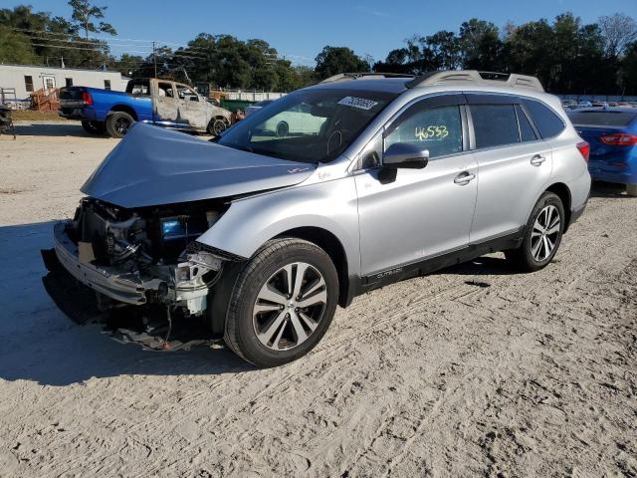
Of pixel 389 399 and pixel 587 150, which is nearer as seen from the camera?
pixel 389 399

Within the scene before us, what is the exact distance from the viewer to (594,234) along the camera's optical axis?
22.8 feet

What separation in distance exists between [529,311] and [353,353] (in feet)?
5.64

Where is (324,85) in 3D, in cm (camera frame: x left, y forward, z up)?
(-6, 479, 140)

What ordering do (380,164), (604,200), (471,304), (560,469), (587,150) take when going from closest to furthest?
(560,469) < (380,164) < (471,304) < (587,150) < (604,200)

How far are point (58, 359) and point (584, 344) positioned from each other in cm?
368

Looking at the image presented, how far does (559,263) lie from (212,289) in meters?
4.21

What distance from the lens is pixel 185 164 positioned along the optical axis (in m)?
3.39

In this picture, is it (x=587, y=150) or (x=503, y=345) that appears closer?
(x=503, y=345)

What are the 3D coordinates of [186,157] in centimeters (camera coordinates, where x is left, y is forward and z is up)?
(89, 353, 55)

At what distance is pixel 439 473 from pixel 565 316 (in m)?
2.36

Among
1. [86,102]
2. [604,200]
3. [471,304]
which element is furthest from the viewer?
[86,102]

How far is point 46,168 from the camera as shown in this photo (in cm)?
1102

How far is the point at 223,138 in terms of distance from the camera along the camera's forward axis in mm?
4570

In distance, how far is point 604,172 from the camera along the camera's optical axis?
9.34 m

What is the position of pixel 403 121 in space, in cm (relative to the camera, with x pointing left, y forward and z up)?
(-64, 392, 87)

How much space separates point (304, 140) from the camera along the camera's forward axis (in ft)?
13.3

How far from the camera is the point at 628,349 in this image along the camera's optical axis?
3.78 meters

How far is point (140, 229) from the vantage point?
3.21 meters

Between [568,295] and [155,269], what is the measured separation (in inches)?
145

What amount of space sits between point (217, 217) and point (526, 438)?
210 cm

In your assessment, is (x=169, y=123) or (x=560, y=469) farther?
(x=169, y=123)

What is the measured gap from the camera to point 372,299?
15.2 feet
